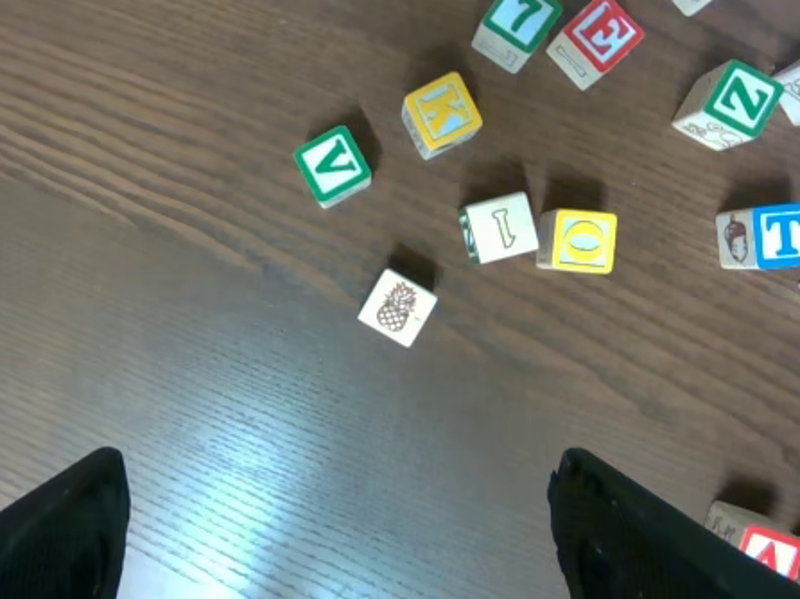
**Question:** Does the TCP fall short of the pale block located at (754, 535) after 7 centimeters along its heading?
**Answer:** yes

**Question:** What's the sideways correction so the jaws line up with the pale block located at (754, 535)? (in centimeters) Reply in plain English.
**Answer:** To be in line with the pale block located at (754, 535), the fingertips should slide 21 centimeters to the right.

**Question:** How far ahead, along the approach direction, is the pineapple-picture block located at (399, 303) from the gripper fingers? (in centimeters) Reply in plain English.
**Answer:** Counting only the direction the gripper points, the pineapple-picture block located at (399, 303) is ahead of the jaw tips by 19 centimeters.

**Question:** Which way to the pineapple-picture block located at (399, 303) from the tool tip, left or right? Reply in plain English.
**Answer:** To center on the pineapple-picture block located at (399, 303), the arm must translate right.

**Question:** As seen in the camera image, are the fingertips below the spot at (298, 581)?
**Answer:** No.

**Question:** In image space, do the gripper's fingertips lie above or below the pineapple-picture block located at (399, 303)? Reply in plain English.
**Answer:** The gripper's fingertips appear below the pineapple-picture block located at (399, 303) in the shot.

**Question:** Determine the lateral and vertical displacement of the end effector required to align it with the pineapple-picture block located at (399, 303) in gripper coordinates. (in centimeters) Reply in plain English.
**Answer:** Aligning the claw with the pineapple-picture block located at (399, 303) in the tool frame takes 3 centimeters to the right and 7 centimeters down.

